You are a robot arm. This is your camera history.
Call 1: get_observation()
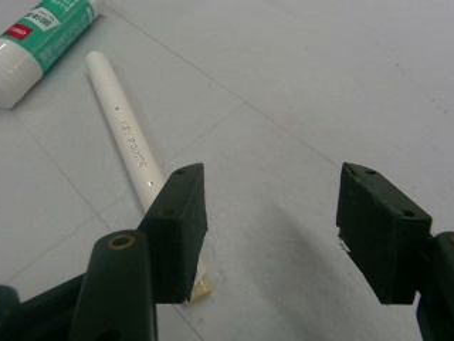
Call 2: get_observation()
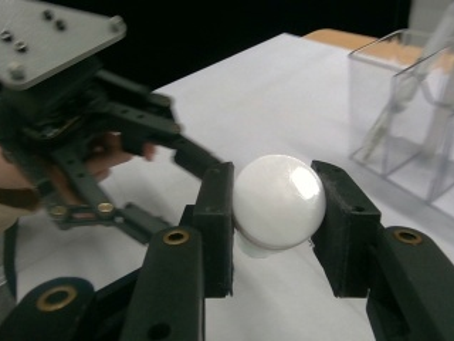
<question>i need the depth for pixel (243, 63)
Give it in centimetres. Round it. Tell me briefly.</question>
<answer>The depth is 52 centimetres.</answer>
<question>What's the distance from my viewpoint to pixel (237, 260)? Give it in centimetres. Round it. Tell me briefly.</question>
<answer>Around 23 centimetres.</answer>
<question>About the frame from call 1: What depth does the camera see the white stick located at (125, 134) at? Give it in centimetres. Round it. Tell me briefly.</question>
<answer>I'd estimate 14 centimetres.</answer>
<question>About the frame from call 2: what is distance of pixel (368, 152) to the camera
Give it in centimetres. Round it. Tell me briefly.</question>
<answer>Approximately 26 centimetres.</answer>
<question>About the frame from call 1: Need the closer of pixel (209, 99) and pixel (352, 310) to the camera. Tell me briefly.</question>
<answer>The nearer one is pixel (352, 310).</answer>
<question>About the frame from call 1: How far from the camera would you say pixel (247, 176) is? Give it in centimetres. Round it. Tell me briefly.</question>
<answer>14 centimetres from the camera.</answer>
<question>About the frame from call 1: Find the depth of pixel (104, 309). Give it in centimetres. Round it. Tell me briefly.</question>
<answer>Maybe 5 centimetres.</answer>
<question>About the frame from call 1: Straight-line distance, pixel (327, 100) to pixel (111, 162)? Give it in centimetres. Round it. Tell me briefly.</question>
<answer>My estimate is 12 centimetres.</answer>
